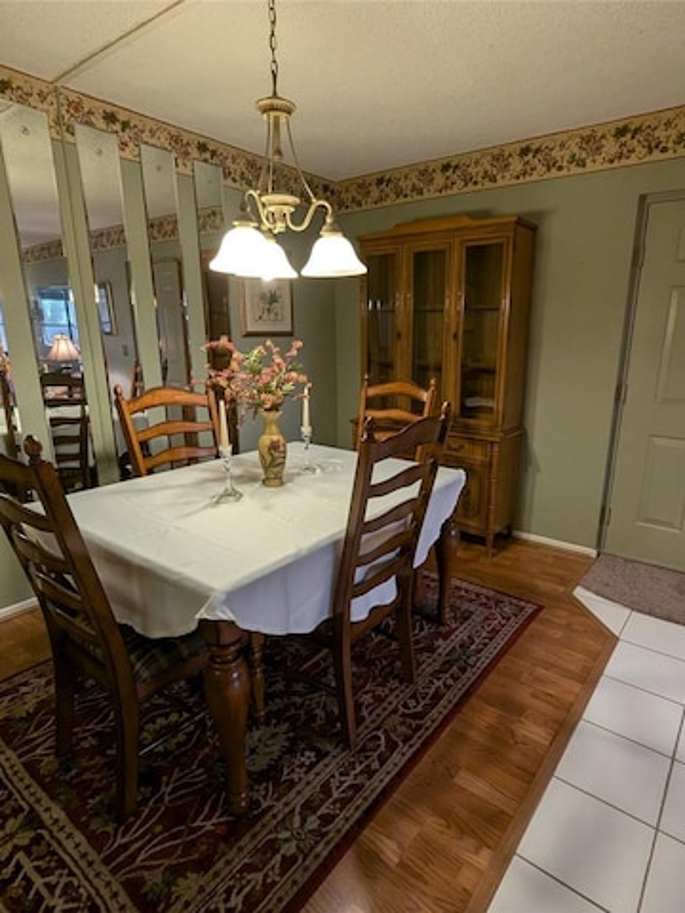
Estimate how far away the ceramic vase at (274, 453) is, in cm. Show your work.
Edge pixels: (272, 408), (272, 487)
True span ~ 28.8 cm
Span in pixels = 487 - 408 = 79 px
Focal length ~ 500 px
Depth = focal length * true span / span in pixels = 500 * 28.8 / 79 = 182.3 cm
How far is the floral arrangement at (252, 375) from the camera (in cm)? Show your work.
Edge pixels: (209, 379), (309, 380)
True span ~ 35.7 cm
Span in pixels = sqrt((309 - 209)**2 + (380 - 379)**2) = 100 px
Depth = focal length * true span / span in pixels = 500 * 35.7 / 100 = 178.5 cm
